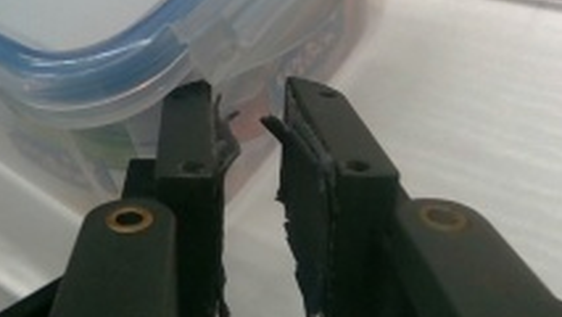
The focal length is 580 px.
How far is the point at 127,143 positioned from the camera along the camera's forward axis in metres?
0.119

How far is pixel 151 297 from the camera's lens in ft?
0.197

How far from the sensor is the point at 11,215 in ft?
0.513

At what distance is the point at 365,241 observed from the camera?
0.082 metres

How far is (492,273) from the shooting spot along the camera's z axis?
68mm

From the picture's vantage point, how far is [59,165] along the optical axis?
14.8 cm

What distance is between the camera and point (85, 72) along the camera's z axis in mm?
89

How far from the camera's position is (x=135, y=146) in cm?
11.9
